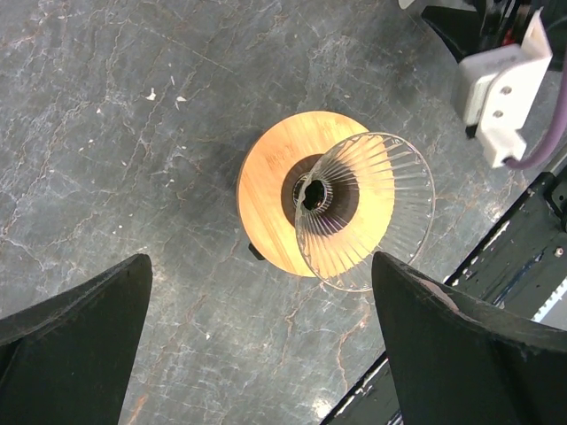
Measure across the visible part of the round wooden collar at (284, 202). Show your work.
Real size: about 11.0 cm
Edges: (264, 257), (319, 110)
Apparent size = sqrt((319 - 264)^2 + (257 - 110)^2) = 157 px
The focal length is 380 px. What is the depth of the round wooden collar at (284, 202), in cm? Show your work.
Depth = focal length * real size / apparent size = 380 * 11.0 / 157 = 26.6 cm
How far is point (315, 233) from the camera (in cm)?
28.0
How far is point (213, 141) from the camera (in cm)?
34.9
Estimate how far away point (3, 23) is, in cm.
30.2
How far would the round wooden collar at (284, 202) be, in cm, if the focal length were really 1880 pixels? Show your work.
Depth = focal length * real size / apparent size = 1880 * 11.0 / 157 = 131.7 cm
